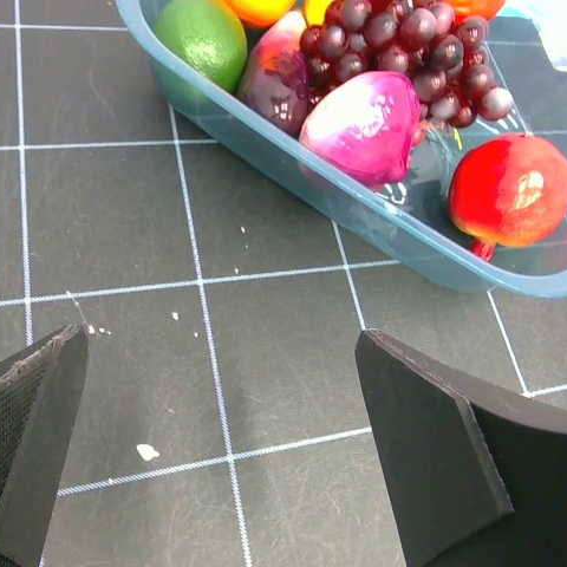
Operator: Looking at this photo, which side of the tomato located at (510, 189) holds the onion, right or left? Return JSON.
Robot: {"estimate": "left"}
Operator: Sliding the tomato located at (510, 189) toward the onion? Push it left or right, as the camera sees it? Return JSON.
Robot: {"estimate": "left"}
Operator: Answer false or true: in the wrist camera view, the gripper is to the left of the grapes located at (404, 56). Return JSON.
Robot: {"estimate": "true"}
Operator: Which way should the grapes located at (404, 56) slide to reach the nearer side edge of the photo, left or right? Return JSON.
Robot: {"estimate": "right"}
